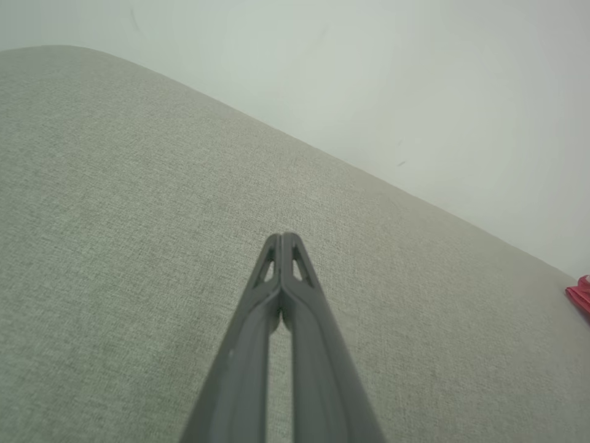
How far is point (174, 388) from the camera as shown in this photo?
0.13 meters

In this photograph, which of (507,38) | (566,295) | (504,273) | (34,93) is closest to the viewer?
(34,93)

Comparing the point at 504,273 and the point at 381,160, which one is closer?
the point at 504,273

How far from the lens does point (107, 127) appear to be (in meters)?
0.25

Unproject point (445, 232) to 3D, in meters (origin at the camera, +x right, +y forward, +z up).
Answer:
(0.202, 0.402, -0.014)

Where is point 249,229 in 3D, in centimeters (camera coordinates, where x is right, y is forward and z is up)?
(-3.5, 22.6, -0.6)

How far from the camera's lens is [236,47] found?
0.52 m

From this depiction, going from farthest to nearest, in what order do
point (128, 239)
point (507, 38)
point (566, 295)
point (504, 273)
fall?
point (507, 38), point (566, 295), point (504, 273), point (128, 239)

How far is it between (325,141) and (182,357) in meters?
0.53

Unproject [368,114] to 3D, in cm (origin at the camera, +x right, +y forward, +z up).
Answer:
(13.9, 57.5, 20.5)

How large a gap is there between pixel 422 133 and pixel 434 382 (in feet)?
1.65

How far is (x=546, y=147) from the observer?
0.59 meters

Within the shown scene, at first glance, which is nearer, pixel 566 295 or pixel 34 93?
pixel 34 93

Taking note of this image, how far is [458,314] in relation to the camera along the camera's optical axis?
26.7 cm

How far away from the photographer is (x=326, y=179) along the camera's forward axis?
355 mm

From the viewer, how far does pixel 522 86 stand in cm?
53.7

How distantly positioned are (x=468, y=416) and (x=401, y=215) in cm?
22.7

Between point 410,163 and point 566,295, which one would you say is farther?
point 410,163

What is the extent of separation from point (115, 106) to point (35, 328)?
0.23 m

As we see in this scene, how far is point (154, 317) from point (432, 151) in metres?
0.61

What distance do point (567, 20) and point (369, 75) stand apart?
0.32 meters

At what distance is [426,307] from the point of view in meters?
0.25

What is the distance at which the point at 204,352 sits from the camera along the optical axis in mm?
151
